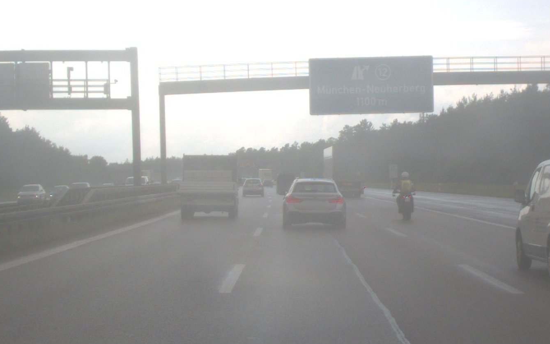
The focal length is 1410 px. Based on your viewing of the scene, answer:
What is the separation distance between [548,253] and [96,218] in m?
23.3

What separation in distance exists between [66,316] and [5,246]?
12444 mm

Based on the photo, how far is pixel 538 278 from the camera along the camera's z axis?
61.1 ft

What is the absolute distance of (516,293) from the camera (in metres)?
18.5

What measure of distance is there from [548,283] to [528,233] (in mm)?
719

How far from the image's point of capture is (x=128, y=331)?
43.6ft

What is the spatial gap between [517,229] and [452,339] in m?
6.07

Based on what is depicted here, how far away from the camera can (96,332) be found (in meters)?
13.3

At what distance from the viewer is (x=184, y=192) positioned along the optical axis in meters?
48.8

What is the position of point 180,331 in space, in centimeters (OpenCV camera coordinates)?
(-90, 151, 1351)

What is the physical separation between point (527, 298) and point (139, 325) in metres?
6.45

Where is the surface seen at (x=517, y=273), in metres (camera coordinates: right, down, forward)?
(3.23, 1.34, 18.68)

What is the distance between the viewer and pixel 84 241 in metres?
32.1

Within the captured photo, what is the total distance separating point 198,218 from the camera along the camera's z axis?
49.0m

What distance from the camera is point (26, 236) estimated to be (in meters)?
29.9

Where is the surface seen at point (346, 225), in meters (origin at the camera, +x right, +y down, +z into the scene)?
(2.00, 1.47, 39.07)

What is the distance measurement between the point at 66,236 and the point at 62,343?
21.0 m

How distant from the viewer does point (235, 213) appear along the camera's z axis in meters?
49.0
